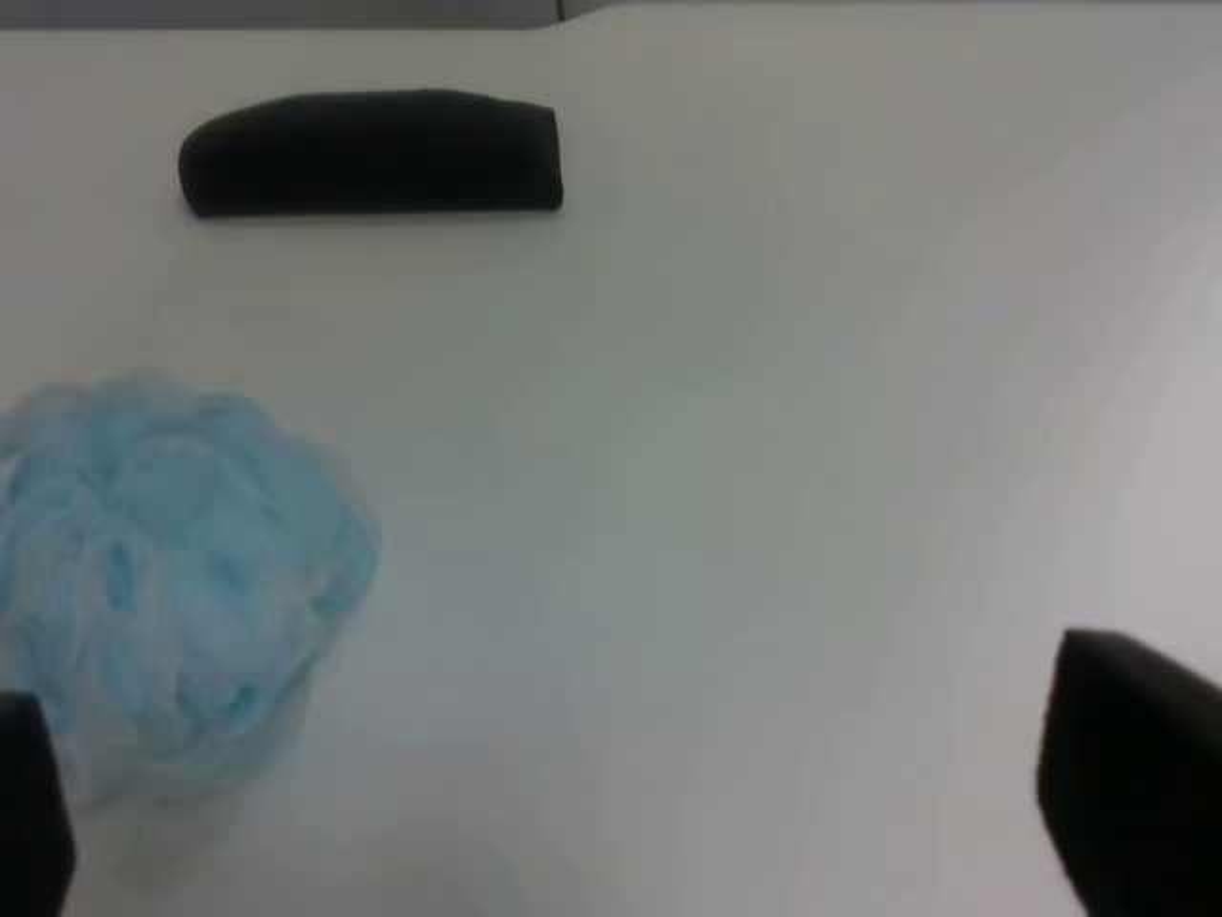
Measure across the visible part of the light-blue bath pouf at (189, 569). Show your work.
Real span: about 12.2 cm
Opposite edges: (189, 392), (189, 799)
Span in pixels = 799 - 392 = 407 px
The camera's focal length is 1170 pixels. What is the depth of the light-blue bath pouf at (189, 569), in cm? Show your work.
Depth = focal length * real span / span in pixels = 1170 * 12.2 / 407 = 35.1 cm
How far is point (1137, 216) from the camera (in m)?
0.513
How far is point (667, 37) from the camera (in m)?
0.601
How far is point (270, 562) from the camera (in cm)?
33.5
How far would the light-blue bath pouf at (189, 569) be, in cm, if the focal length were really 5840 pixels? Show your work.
Depth = focal length * real span / span in pixels = 5840 * 12.2 / 407 = 175.1 cm
